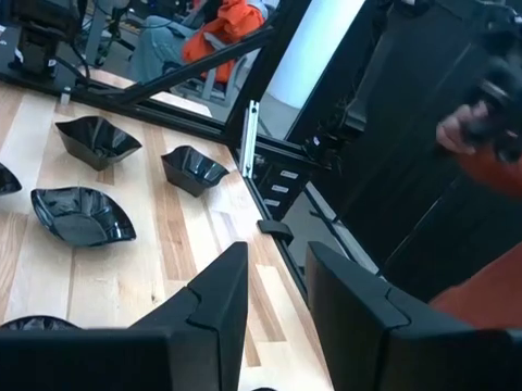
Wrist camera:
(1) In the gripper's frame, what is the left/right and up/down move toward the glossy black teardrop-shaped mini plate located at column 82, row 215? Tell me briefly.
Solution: It's 18.2 cm left and 8.5 cm down.
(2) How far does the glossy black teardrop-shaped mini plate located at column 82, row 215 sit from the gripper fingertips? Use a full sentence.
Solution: Right now, the glossy black teardrop-shaped mini plate located at column 82, row 215 is 31.3 cm from the gripper tips.
